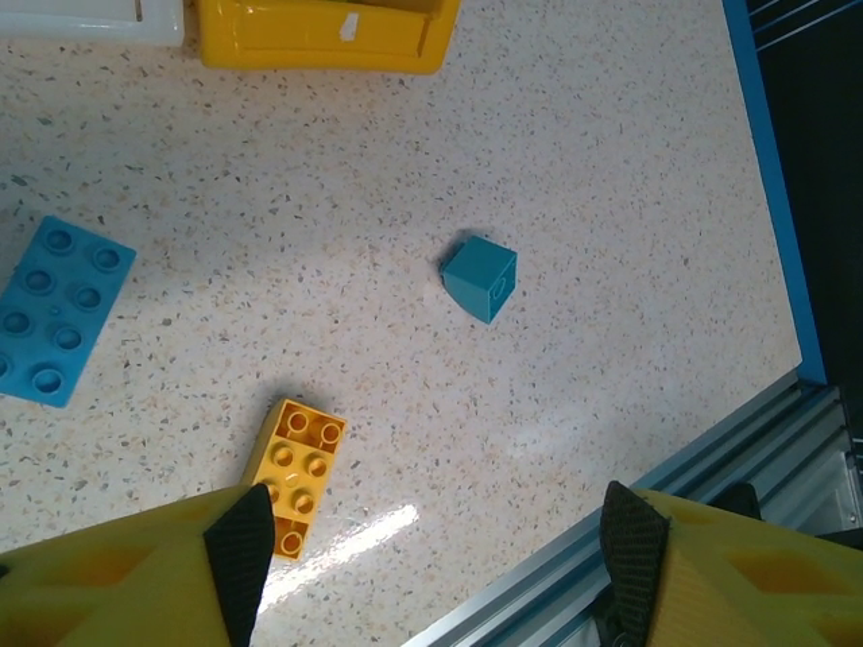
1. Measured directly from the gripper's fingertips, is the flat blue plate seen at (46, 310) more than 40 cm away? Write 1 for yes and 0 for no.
0
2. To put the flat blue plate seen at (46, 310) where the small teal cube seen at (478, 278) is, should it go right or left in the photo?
Right
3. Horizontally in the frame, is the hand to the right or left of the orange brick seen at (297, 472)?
Right
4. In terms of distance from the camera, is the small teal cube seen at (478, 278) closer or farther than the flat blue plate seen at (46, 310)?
Farther
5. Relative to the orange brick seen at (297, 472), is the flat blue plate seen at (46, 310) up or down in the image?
Up
